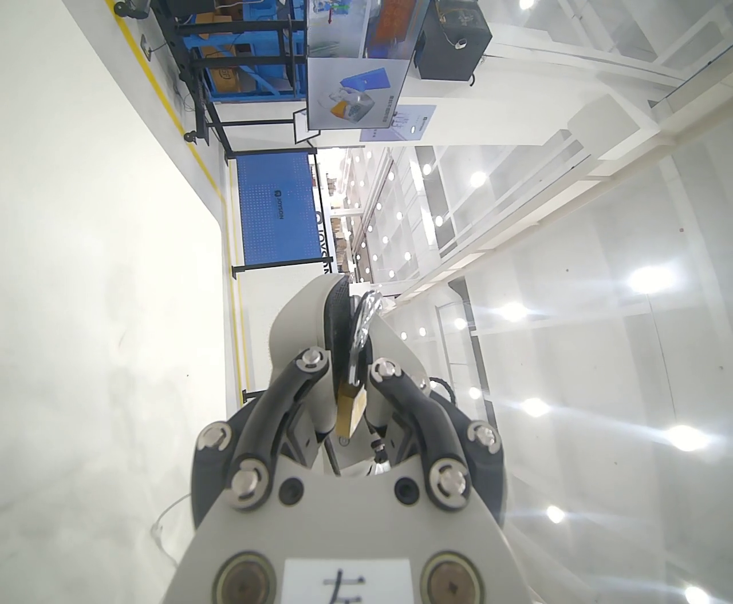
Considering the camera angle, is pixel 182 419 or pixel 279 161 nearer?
pixel 182 419

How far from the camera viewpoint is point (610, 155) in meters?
3.927

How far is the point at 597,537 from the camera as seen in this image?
526.9cm

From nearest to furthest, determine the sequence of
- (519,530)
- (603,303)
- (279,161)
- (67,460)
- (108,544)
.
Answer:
(67,460)
(108,544)
(279,161)
(603,303)
(519,530)

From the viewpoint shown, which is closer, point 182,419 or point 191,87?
point 182,419

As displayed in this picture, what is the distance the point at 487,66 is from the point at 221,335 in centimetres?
418.0

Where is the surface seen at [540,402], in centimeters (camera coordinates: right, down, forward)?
(443.7, 244.3, 641.8)

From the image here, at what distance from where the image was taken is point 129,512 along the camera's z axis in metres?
0.258

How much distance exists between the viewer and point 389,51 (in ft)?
6.317

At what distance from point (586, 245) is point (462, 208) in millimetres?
2926

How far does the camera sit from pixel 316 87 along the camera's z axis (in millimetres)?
2113

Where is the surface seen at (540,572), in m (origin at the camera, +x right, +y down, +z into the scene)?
(4.440, 6.550, 5.952)

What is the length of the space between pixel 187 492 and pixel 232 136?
12.093ft

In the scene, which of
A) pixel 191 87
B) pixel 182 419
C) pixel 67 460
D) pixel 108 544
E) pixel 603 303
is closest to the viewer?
pixel 67 460

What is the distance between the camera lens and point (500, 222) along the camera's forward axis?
640.1 centimetres

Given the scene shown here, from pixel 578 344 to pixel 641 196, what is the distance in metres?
3.291

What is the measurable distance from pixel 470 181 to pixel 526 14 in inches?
138.14

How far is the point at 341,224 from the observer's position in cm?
872.7

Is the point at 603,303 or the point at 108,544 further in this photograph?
the point at 603,303

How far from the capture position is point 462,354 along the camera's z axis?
25.377 feet

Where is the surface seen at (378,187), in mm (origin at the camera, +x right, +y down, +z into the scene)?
(669, -3442, 8237)

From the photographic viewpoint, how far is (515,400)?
682.9 cm

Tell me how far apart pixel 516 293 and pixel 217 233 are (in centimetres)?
776.5
